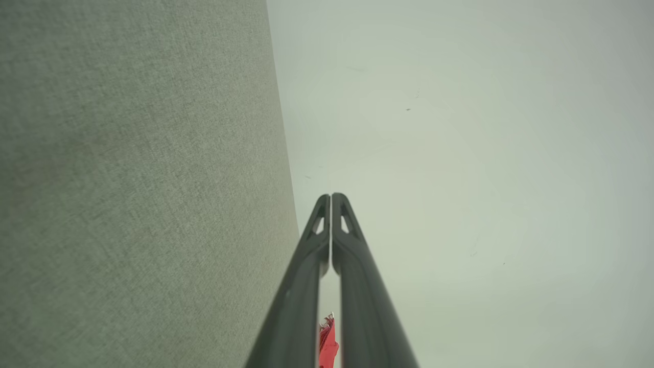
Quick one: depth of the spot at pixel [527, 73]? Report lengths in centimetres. 42.5 cm
